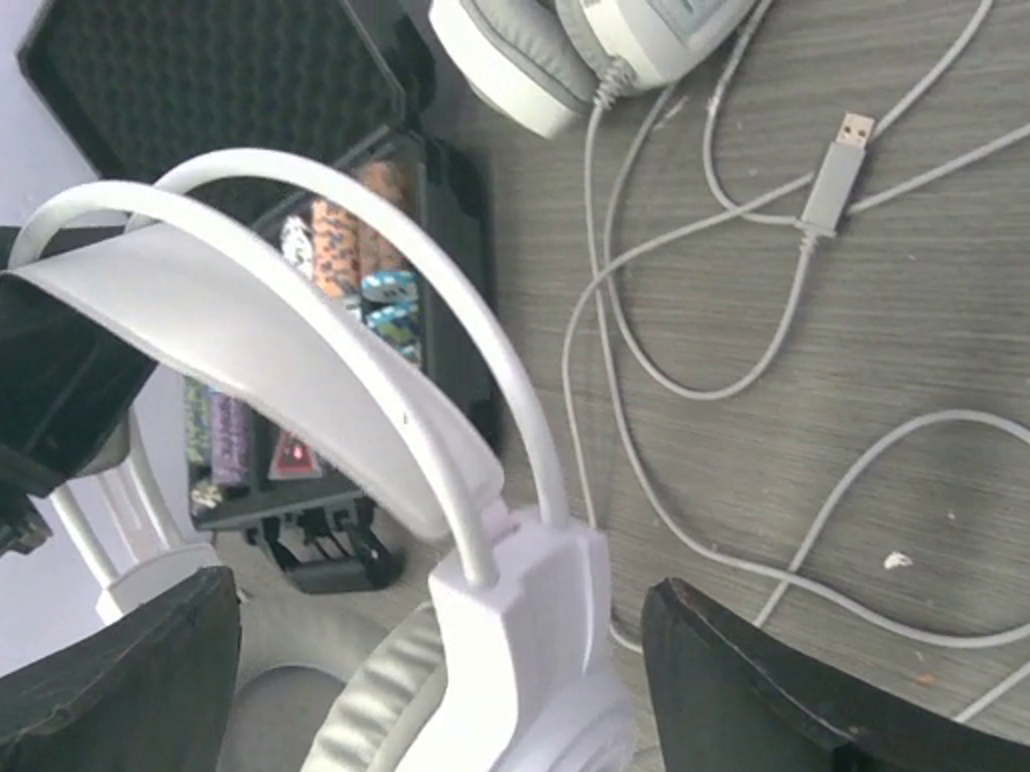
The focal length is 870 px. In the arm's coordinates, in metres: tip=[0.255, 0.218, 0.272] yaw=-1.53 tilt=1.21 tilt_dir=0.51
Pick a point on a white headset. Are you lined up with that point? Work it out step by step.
White headset: pixel (469, 759)
Where the gripper would land if lowered vertically: (985, 590)
Error right in the image ≈ -0.027 m
Error up in the image ≈ -0.036 m
Image right, in the arm's axes = (cos(yaw), sin(yaw)) = (cos(-1.53), sin(-1.53)) = (0.041, -0.999)
Image up, in the arm's axes = (-sin(yaw), cos(yaw)) = (0.999, 0.041)
Move = error right × image right + error up × image up = -0.027 × (0.041, -0.999) + (-0.036) × (0.999, 0.041) = (-0.037, 0.025) m
New position = tip + move = (0.255, 0.218) + (-0.037, 0.025) = (0.218, 0.243) m
Length of the move = √((-0.037)² + 0.025²) = 0.045 m
Lined up (within 0.02 m)? 0.045 ≥ 0.02, so no
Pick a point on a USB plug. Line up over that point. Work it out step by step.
USB plug: pixel (845, 155)
Where the gripper would land if lowered vertically: (985, 590)
Error right in the image ≈ -0.032 m
Error up in the image ≈ 0.174 m
Image right, in the arm's axes = (cos(yaw), sin(yaw)) = (cos(-1.53), sin(-1.53)) = (0.041, -0.999)
Image up, in the arm's axes = (-sin(yaw), cos(yaw)) = (0.999, 0.041)
Move = error right × image right + error up × image up = -0.032 × (0.041, -0.999) + 0.174 × (0.999, 0.041) = (0.173, 0.039) m
New position = tip + move = (0.255, 0.218) + (0.173, 0.039) = (0.428, 0.257) m
Length of the move = √(0.173² + 0.039²) = 0.177 m
Lined up before moving (within 0.02 m)? 0.177 ≥ 0.02, so no
